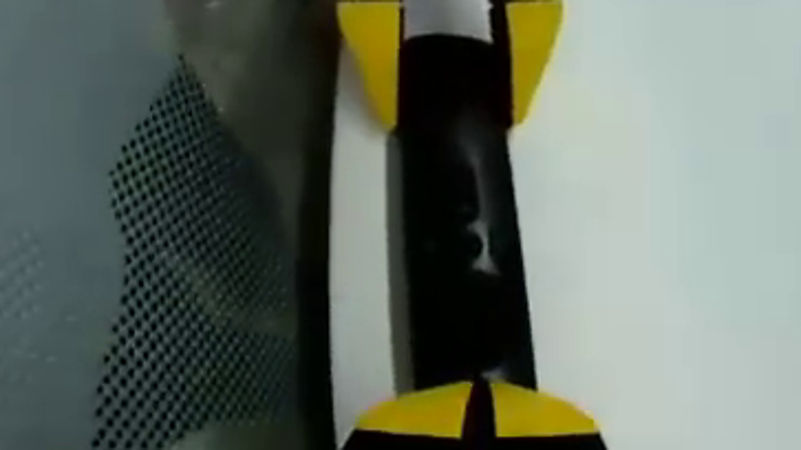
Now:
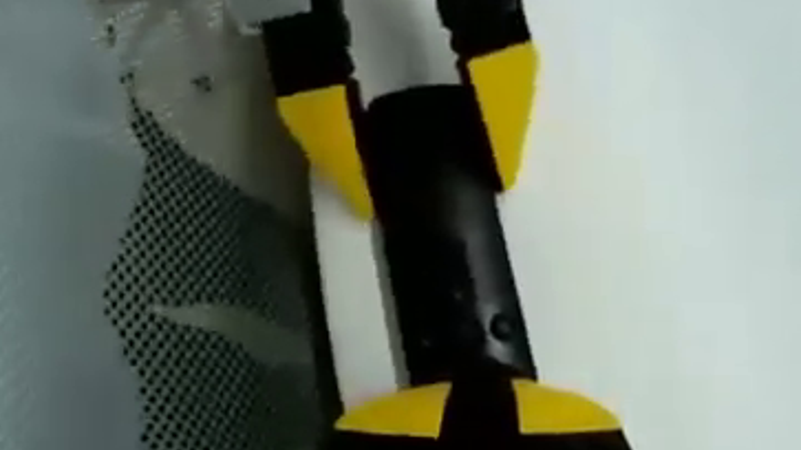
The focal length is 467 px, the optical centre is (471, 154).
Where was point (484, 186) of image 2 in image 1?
[496, 124]
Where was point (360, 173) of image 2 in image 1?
[395, 80]
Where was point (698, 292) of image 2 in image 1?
[672, 259]
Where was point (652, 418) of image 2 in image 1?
[619, 369]
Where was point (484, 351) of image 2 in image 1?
[476, 263]
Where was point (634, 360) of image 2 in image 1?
[608, 310]
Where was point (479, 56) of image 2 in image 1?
[516, 1]
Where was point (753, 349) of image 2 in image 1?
[718, 324]
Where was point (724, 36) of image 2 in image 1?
[719, 52]
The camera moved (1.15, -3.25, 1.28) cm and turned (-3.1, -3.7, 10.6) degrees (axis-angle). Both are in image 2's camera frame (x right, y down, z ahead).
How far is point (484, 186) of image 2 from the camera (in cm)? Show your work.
In image 1: (496, 124)
Lens distortion: small
Without the rotation = (496, 124) rotated by (3.1, 3.7, -10.6) degrees = (518, 91)
Shift in y = 91 - 186 = -95 px
Pixels from centre = 91 - 154 = -63 px
Depth = (focal length * move down - pixels from centre * move ahead) / shift = (467 * (-3.25) - (-63) * 1.28) / (-95) = (-1517.75 - (-80.64)) / (-95) = -1437.11 / (-95) = 15.1 cm
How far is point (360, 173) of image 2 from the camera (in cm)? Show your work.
In image 1: (395, 80)
Lens distortion: small
Without the rotation = (395, 80) rotated by (3.1, 3.7, -10.6) degrees = (410, 67)
Shift in y = 67 - 173 = -106 px
Pixels from centre = 67 - 154 = -87 px
Depth = (focal length * move down - pixels from centre * move ahead) / shift = (467 * (-3.25) - (-87) * 1.28) / (-106) = (-1517.75 - (-111.36)) / (-106) = -1406.39 / (-106) = 13.3 cm
